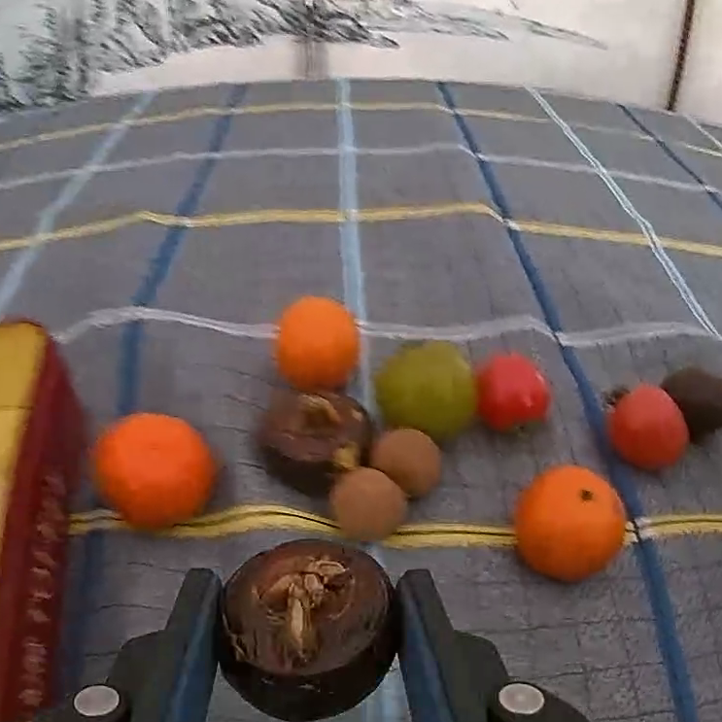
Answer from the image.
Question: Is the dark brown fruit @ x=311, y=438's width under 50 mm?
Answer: yes

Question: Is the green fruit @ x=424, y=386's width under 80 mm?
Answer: yes

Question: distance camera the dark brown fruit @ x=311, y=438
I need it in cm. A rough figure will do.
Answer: Roughly 21 cm.

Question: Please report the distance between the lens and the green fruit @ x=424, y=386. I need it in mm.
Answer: I'd estimate 212 mm.

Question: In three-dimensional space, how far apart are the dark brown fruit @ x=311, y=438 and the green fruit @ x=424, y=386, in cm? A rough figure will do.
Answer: Around 5 cm.

